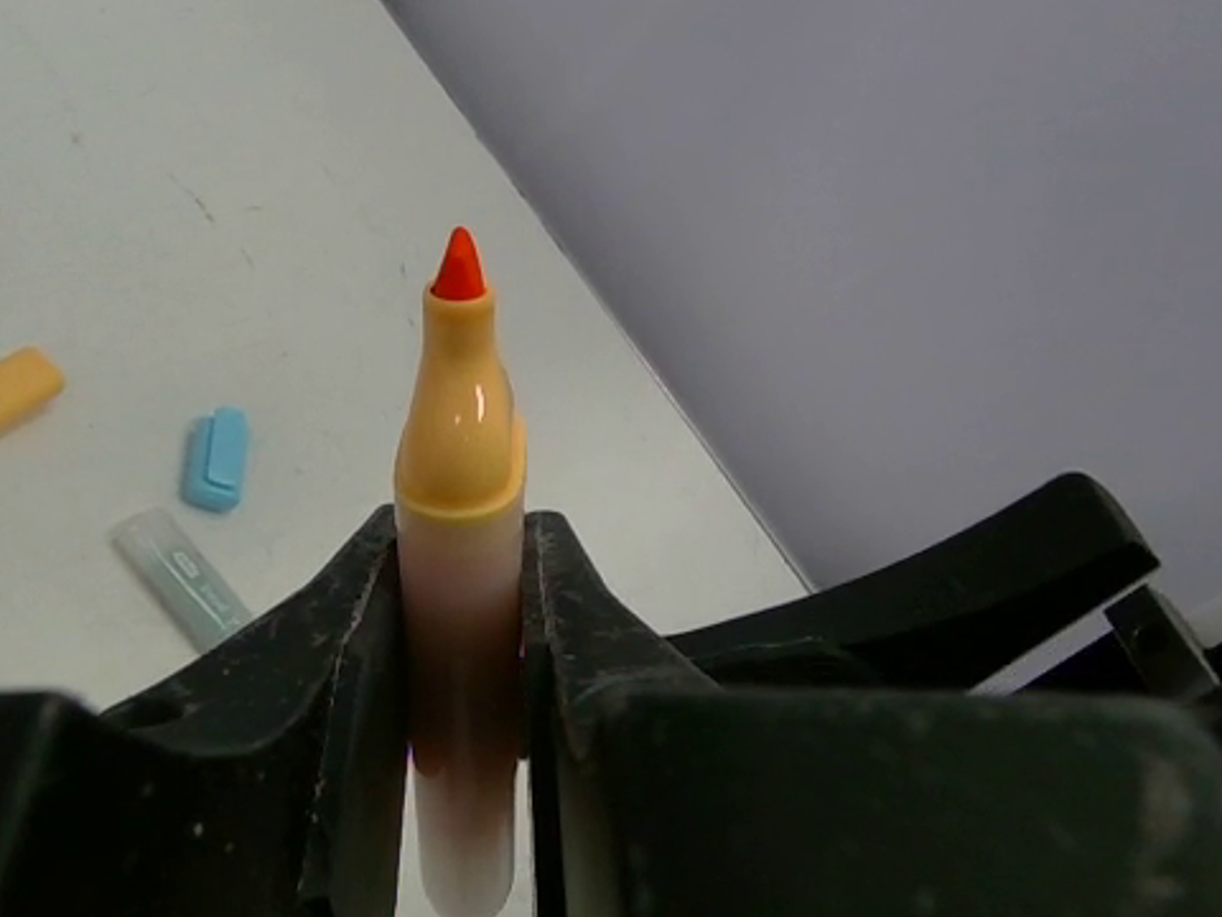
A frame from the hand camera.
Looking at the blue cap, how wide is it?
1: 2.6 cm 2: 1.5 cm 3: 0.9 cm 4: 0.5 cm
=> 1
Tell me which of the blue cap and the orange marker is more distant from the lens.
1: the orange marker 2: the blue cap
=> 2
Length of the straight line joining the blue cap located at x=215, y=459 and the orange marker located at x=459, y=411?
1: 35.1 cm 2: 24.2 cm 3: 50.9 cm 4: 73.8 cm
=> 1
Tell me how long the blue cap is, end to end.
1: 8.5 cm 2: 4.7 cm 3: 27.4 cm 4: 15.3 cm
=> 2
